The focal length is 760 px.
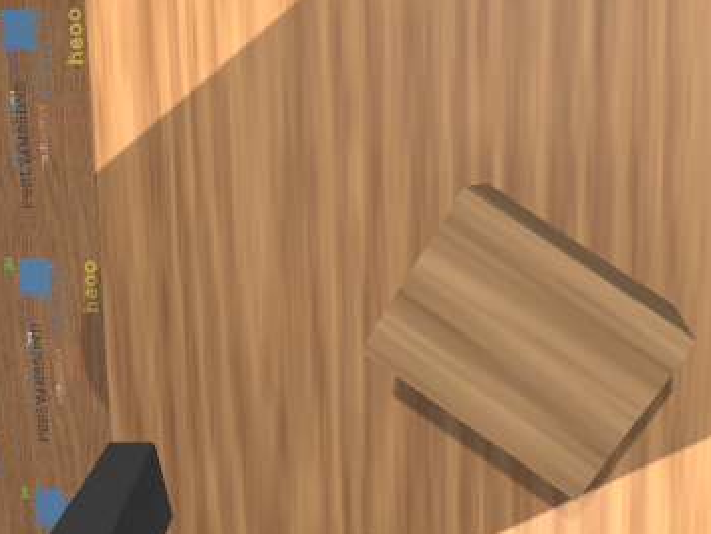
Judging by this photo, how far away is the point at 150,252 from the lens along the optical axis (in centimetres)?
26.9

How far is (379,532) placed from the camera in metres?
0.258

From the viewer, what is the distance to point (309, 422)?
260mm

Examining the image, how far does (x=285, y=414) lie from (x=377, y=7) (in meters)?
0.137

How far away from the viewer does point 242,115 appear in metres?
0.253

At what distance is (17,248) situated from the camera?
125.0 centimetres

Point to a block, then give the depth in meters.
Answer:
(528,337), 0.186 meters

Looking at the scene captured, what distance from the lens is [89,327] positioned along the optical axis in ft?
4.038

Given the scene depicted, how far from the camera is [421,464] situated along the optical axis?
0.820 feet

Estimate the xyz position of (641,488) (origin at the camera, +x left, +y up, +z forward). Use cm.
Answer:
(-9.0, -7.0, 23.0)

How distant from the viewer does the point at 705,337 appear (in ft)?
0.716

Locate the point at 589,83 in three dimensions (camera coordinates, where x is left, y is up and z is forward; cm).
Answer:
(-7.0, 5.5, 21.9)
